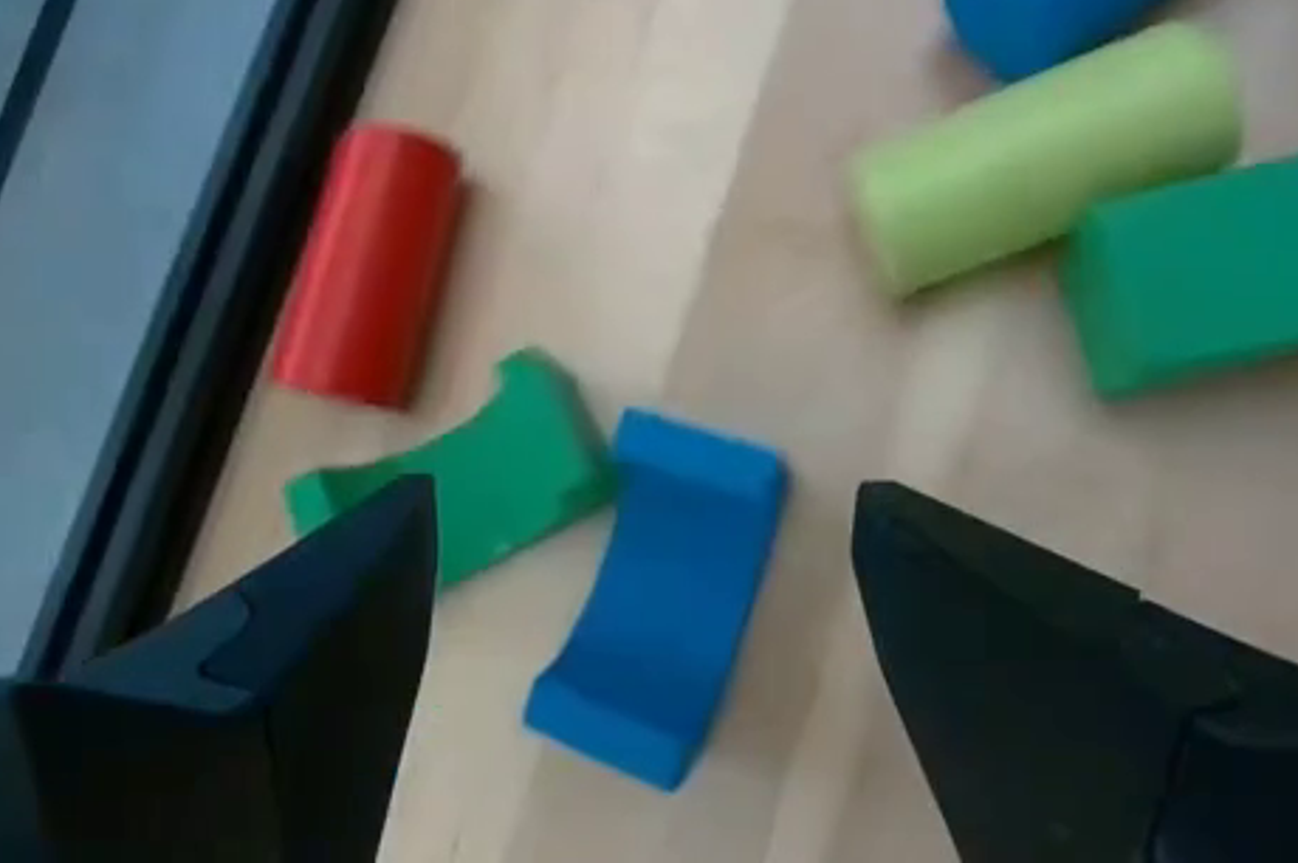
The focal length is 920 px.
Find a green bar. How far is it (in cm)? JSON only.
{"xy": [1257, 272], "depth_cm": 14.2}
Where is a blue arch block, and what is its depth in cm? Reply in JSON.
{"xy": [658, 593], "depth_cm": 17.1}
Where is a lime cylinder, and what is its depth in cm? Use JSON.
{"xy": [1042, 159], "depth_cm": 16.0}
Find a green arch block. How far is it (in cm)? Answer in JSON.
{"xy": [466, 480], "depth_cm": 18.8}
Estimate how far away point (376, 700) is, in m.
0.082
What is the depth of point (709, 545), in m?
0.168
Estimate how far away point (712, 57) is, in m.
0.206
